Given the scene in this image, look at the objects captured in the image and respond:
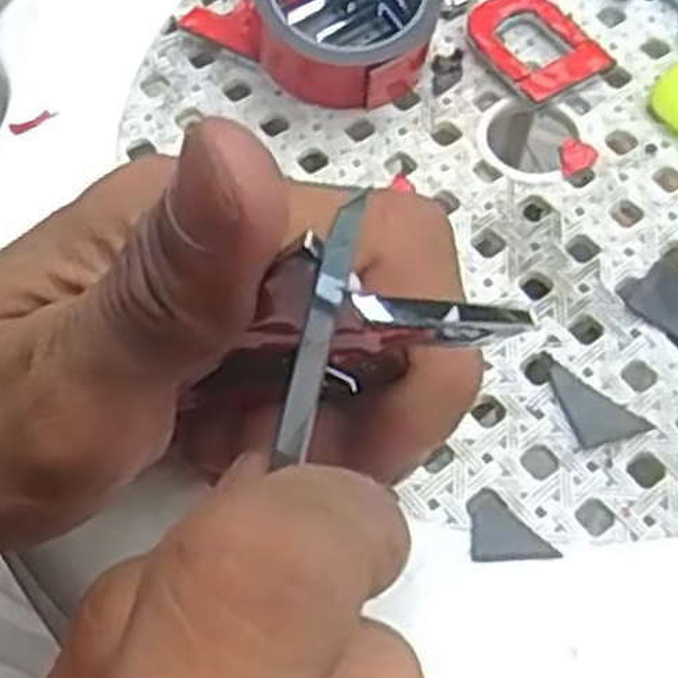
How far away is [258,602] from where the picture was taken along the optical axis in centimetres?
9.6

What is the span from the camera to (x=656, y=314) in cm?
25.0

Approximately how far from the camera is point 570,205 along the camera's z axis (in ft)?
0.874

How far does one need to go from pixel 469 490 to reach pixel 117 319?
0.112 m

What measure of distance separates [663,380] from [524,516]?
0.047 metres

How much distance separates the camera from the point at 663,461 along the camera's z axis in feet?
0.769

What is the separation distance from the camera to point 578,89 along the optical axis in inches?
11.15

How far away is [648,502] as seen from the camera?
0.230 m

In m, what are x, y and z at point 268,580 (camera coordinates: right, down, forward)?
(-0.006, 0.022, 0.096)

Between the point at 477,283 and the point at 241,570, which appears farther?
the point at 477,283

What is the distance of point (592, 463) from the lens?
0.769ft

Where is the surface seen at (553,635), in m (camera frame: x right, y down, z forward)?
(0.043, 0.060, 0.218)

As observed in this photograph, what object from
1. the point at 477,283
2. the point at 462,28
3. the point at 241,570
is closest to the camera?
the point at 241,570

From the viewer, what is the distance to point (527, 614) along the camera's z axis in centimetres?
22.0

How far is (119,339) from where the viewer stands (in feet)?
0.470

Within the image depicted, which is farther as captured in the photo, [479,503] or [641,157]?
[641,157]

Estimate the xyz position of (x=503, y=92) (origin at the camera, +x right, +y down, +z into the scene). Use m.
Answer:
(0.045, -0.067, 0.285)

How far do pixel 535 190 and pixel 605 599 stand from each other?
103 mm

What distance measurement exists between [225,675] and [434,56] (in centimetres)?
22.4

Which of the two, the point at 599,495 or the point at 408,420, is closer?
the point at 408,420

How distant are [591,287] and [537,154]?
0.134 ft

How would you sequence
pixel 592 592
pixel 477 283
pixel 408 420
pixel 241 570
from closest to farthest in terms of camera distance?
1. pixel 241 570
2. pixel 408 420
3. pixel 592 592
4. pixel 477 283

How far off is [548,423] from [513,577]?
0.036 meters
